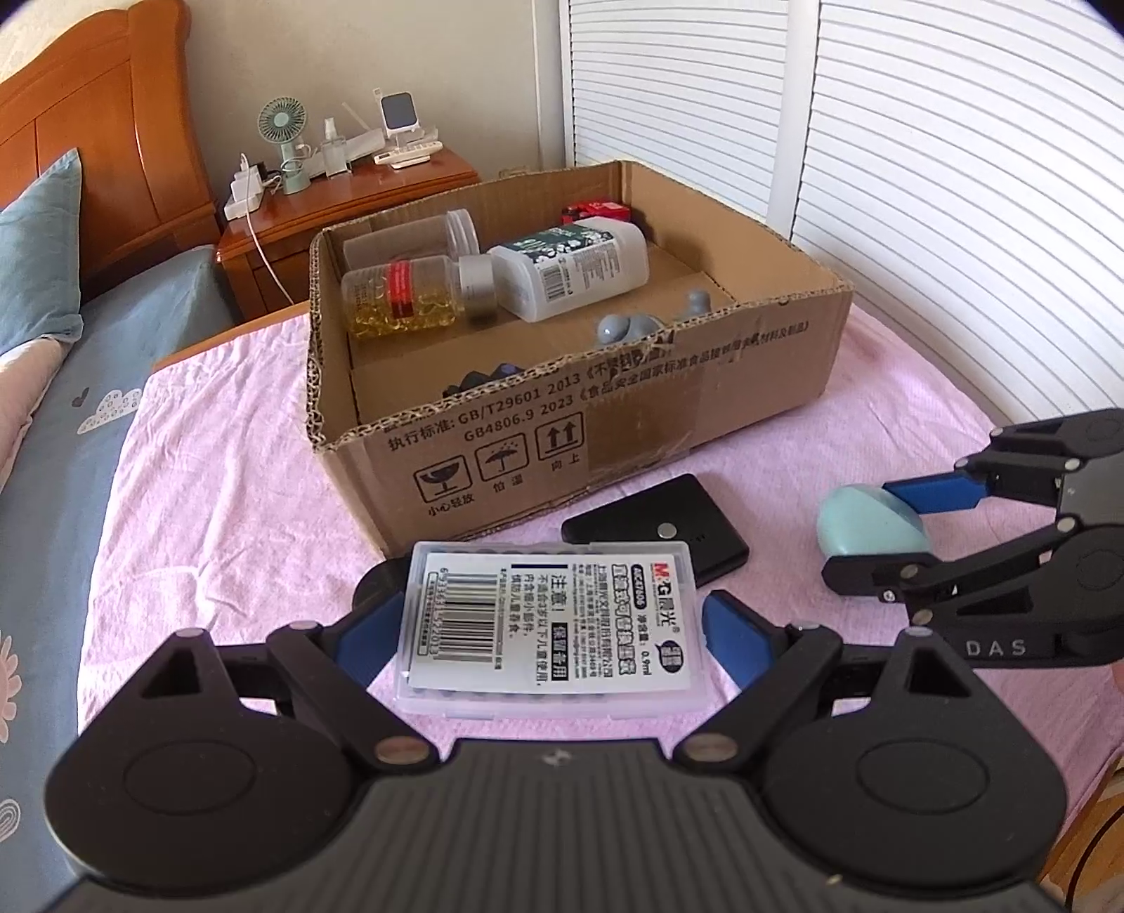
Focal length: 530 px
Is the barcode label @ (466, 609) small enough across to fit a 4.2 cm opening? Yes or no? Yes.
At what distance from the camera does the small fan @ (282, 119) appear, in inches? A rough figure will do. Approx. 29 in.
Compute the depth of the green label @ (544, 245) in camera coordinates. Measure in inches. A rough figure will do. Approx. 11 in.
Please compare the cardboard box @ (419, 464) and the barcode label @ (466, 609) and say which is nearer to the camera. The barcode label.
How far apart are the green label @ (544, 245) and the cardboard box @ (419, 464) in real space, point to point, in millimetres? Approx. 173 mm.
